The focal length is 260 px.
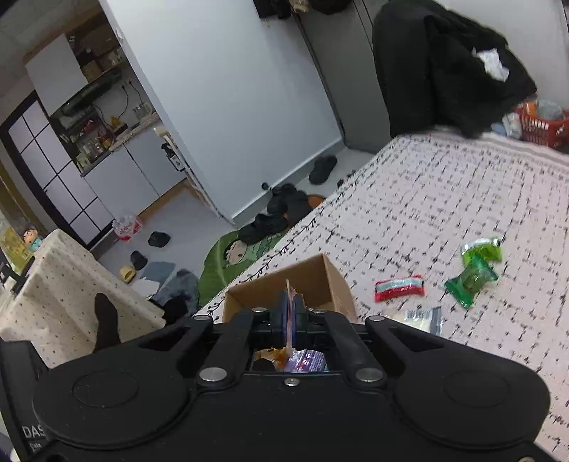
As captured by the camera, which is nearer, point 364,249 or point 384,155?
point 364,249

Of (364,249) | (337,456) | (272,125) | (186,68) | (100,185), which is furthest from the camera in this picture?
(100,185)

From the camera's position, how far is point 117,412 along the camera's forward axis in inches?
1.40

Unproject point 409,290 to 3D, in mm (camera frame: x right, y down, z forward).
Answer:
(165, 78, 343)

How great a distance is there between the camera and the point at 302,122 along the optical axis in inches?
60.52

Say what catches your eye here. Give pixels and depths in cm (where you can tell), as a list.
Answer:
- clear pack (419, 318)
- box (320, 274)
- red pack (400, 286): 34.6 cm
- red basket (544, 128)
- green pack (476, 270): 28.9 cm

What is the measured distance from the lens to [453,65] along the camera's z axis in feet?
1.51

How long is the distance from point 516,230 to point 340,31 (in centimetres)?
133.0

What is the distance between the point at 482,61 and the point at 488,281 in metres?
0.61

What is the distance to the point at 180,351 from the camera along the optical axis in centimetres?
6.5

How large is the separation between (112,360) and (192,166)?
1.53 meters

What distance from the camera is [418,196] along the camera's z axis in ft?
1.55

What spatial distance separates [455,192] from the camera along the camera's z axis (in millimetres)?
433

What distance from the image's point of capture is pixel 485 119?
497 millimetres

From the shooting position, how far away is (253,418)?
4.3 cm

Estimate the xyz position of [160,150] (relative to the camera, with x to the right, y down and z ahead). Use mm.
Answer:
(-1264, -809, 2223)

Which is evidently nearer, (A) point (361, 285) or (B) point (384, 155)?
(A) point (361, 285)

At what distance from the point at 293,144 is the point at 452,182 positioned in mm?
1240
